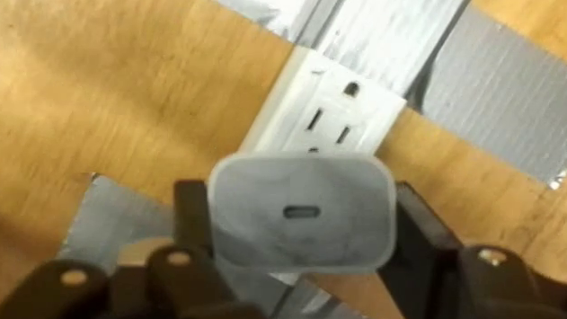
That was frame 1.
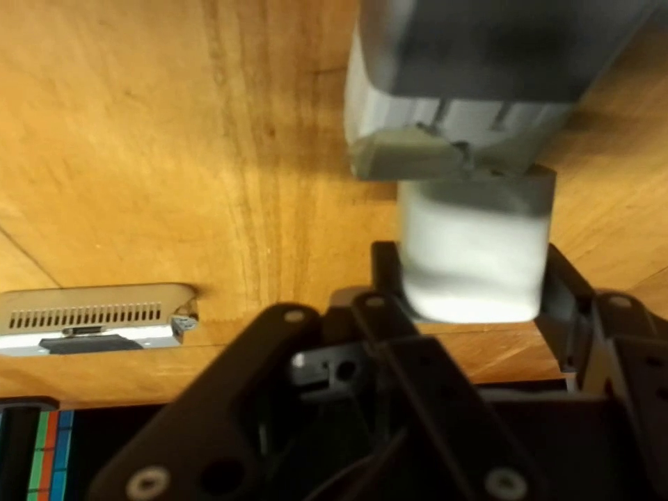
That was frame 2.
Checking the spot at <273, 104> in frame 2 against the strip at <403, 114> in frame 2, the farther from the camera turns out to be the spot at <273, 104> in frame 2.
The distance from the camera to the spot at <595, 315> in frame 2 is 11.5 cm.
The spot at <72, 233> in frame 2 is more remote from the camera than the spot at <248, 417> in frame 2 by 10.2 cm.
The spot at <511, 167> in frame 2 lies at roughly 12.2 cm from the camera.
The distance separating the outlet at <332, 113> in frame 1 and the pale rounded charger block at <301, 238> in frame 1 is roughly 10.6 cm.
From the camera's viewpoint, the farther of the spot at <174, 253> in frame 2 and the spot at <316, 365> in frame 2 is the spot at <174, 253> in frame 2.
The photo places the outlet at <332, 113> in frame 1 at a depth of 25.6 cm.
